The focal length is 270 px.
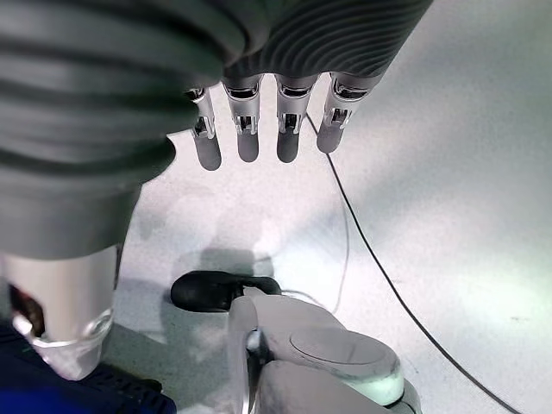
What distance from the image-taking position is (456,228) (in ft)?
1.80

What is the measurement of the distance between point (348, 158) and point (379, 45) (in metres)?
0.51

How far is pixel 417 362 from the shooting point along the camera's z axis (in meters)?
0.51

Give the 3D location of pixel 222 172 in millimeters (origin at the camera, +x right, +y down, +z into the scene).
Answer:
(-79, -95, 542)

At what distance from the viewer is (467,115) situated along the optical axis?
1.910 ft

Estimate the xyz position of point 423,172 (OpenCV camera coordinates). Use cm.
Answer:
(32.6, -9.7, 55.8)

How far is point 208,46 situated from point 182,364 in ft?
1.79

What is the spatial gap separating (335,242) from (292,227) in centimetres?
9.0

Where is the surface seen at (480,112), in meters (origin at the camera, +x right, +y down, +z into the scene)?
(0.467, -0.230, 0.586)

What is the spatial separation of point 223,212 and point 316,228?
0.19m

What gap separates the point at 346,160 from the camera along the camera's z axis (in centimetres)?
55.2

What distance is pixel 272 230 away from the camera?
53.5cm

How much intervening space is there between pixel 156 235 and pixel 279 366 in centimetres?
39.9

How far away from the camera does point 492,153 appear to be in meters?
0.57

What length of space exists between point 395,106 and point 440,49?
0.588ft

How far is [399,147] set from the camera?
1.841ft

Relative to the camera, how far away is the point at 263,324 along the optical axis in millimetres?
243

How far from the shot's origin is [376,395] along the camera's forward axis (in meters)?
0.17
